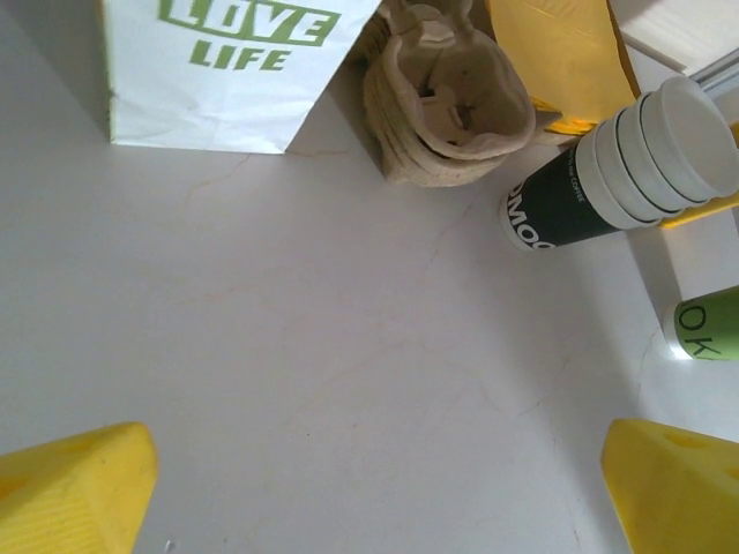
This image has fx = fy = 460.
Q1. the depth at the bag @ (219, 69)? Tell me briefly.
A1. Looking through the camera, the bag @ (219, 69) is about 21.8 cm away.

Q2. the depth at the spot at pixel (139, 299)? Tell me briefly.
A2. Looking through the camera, the spot at pixel (139, 299) is about 25.7 cm away.

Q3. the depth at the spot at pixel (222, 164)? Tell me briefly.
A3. Looking through the camera, the spot at pixel (222, 164) is about 30.1 cm away.

